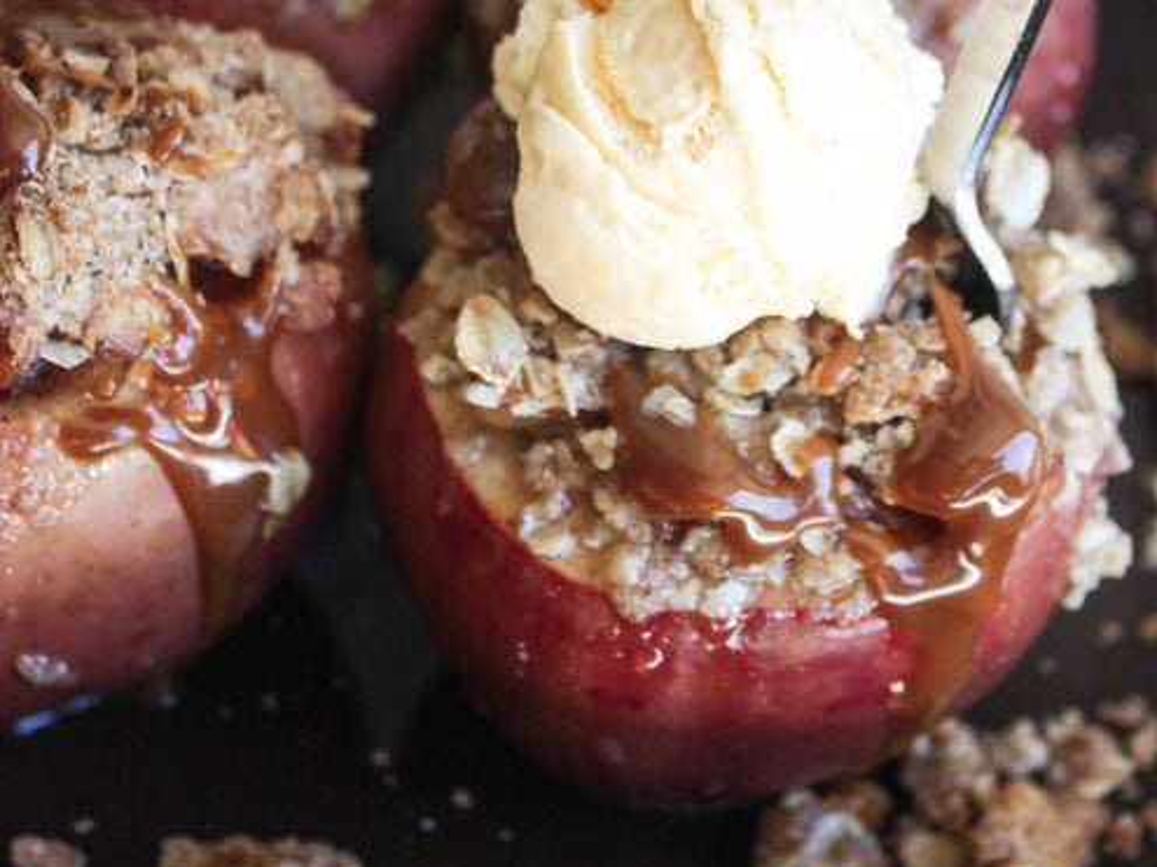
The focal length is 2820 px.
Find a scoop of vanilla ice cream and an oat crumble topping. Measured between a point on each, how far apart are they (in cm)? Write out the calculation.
Scoop of vanilla ice cream: pixel (714, 122), depth: about 28.9 cm
Oat crumble topping: pixel (753, 412), depth: about 30.2 cm
Difference in the image plane: about 3.1 cm
Depth difference = 30.2 - 28.9 = 1.3 cm
Total distance = sqrt(difference in the image plane^2 + depth difference^2) = sqrt(3.1^2 + 1.3^2) = 3.4 cm
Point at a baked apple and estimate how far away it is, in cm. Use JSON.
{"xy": [732, 508], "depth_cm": 29.5}
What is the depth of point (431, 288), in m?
0.32
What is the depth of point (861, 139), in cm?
29.3
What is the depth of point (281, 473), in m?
0.32
